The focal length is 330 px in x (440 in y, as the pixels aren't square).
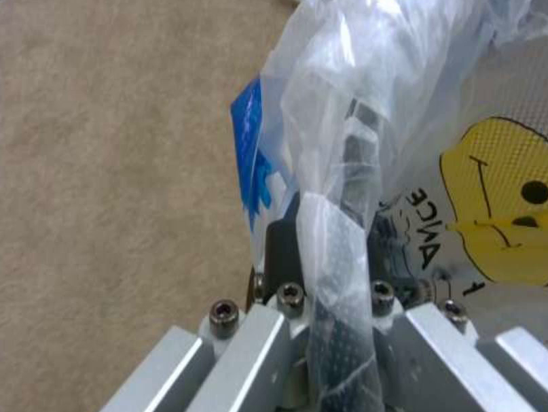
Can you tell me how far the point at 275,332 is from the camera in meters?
0.082

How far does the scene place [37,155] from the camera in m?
0.491

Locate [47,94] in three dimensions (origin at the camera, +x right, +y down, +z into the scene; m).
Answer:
(-0.360, -0.133, 0.534)

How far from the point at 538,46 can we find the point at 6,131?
2.051 ft

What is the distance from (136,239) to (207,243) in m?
0.097

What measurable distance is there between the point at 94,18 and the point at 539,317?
71.3cm

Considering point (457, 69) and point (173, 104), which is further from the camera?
point (173, 104)

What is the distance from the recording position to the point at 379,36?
0.381ft

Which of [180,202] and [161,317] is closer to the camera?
[161,317]

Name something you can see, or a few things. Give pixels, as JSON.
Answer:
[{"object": "liner", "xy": [343, 195]}]

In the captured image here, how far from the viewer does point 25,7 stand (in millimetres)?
592

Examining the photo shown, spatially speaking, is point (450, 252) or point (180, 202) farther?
point (180, 202)

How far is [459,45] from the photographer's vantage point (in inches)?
5.96

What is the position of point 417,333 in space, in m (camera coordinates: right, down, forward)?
(0.036, 0.024, 0.081)

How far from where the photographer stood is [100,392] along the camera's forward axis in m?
0.391

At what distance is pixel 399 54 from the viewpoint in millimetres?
117

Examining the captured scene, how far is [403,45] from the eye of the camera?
0.386 ft

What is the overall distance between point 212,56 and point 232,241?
0.282 m
